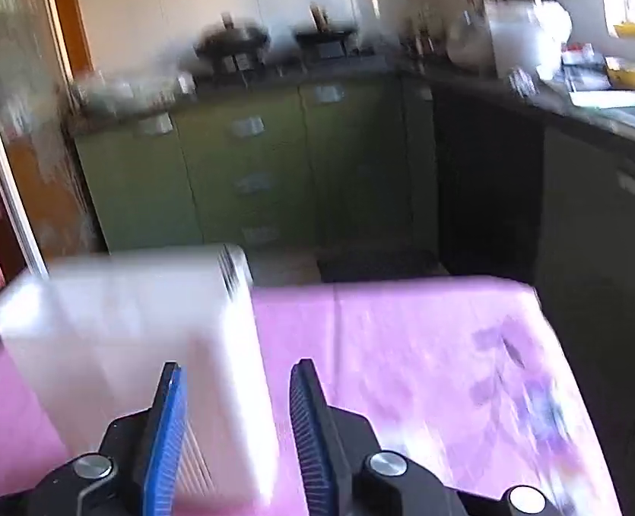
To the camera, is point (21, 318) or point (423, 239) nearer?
point (21, 318)

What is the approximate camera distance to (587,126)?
2.550 feet

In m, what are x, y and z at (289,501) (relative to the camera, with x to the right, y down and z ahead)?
(-0.013, 0.162, 0.283)

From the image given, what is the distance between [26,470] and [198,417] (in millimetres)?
210

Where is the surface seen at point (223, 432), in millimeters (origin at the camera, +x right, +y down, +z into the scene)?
(-48, 92, 233)

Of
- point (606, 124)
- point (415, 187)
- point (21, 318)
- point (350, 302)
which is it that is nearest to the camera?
point (21, 318)

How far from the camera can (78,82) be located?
1.579m

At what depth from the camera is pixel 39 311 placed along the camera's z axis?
0.776 ft

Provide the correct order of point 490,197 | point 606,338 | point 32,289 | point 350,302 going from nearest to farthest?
point 32,289
point 350,302
point 606,338
point 490,197

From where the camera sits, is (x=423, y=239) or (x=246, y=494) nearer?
(x=246, y=494)

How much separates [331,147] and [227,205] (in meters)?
0.469

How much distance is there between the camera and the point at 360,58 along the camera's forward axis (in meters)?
1.863

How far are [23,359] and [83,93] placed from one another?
1670 mm

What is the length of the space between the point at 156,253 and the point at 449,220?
1.171 metres

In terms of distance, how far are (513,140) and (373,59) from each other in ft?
3.139

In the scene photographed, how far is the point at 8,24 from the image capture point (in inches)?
44.49

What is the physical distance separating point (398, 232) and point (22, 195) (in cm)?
148.7

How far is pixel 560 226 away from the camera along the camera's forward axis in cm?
95.9

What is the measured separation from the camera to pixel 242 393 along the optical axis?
0.749ft

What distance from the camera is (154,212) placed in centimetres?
177.7

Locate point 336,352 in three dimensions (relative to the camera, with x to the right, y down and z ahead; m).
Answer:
(0.018, 0.085, 0.415)

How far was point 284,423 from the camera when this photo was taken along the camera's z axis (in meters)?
0.347
